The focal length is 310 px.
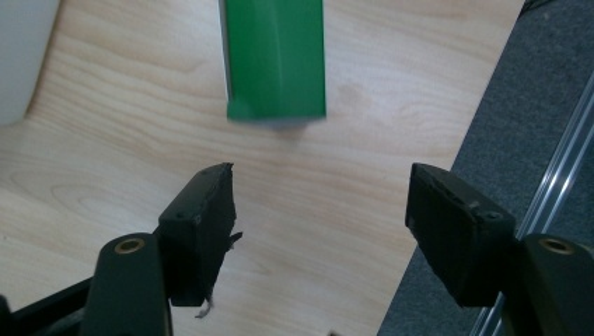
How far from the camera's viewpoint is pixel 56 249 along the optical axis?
0.753ft

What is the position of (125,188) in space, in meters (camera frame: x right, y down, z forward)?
(-0.127, 0.015, 0.225)

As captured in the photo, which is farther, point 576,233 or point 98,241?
point 576,233

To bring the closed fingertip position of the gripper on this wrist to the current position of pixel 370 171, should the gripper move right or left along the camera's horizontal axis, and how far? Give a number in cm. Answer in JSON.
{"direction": "right", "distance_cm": 4.7}

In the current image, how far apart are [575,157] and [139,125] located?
115.6 centimetres

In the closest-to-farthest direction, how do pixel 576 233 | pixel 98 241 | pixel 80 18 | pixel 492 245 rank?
pixel 492 245, pixel 80 18, pixel 98 241, pixel 576 233

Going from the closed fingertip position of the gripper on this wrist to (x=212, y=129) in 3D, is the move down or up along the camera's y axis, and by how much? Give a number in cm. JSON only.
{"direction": "up", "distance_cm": 3.4}

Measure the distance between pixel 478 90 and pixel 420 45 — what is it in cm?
5.5

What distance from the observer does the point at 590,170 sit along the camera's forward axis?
0.900 meters

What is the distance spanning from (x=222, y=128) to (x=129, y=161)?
7.3 centimetres

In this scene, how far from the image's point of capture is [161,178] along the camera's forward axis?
0.738ft

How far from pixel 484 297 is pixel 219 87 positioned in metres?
0.198

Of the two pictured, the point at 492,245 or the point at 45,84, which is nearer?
the point at 492,245

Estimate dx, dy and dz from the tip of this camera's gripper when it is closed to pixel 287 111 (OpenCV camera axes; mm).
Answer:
(-11, -21, -33)

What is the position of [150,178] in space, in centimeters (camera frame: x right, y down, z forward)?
(-10.8, 0.8, 22.5)

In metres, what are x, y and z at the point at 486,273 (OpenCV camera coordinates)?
(0.044, 0.024, 0.070)

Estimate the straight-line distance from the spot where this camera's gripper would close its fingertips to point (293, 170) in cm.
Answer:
11.5

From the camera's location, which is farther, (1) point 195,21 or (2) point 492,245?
(1) point 195,21

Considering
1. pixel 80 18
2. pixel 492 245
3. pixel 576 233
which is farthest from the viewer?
pixel 576 233

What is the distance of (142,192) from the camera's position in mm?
226

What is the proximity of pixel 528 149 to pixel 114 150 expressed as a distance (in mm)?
1058

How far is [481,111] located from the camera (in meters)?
0.873

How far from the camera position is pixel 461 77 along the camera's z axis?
0.222 m

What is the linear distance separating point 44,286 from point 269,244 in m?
0.177

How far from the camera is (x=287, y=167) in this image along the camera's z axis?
227 mm

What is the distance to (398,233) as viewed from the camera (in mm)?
236

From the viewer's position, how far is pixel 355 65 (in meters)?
0.219
